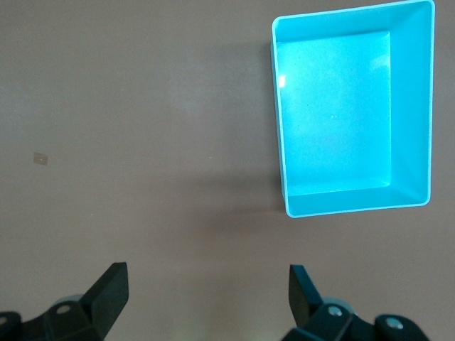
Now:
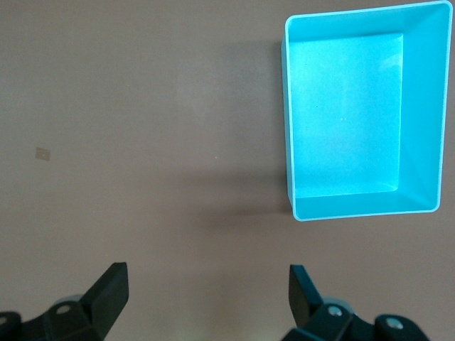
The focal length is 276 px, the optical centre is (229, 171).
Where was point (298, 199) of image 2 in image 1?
[291, 197]
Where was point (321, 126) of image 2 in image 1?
[313, 125]
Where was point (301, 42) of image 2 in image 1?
[289, 43]
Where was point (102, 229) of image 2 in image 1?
[100, 231]
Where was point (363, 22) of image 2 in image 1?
[349, 21]
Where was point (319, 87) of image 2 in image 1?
[309, 86]
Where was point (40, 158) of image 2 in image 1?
[38, 162]
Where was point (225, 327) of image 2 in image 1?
[223, 326]
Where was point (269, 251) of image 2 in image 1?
[265, 249]
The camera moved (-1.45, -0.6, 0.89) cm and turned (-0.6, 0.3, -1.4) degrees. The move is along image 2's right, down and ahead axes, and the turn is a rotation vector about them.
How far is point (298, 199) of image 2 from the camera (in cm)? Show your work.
Same point in image 1: (291, 197)
Lens distortion: small
With the camera's turn undone = (291, 197) rotated by (0.6, -0.3, 1.4) degrees = (289, 196)
Parallax in x = 289 - 298 = -9 px, too small to triangulate
Depth by eye: about 54.0 cm
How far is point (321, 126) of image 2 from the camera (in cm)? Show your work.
Same point in image 1: (313, 125)
Lens distortion: small
With the camera's turn undone = (313, 125) rotated by (0.6, -0.3, 1.4) degrees = (313, 124)
Parallax in x = 313 - 321 = -8 px, too small to triangulate
Depth by eye: about 52.4 cm
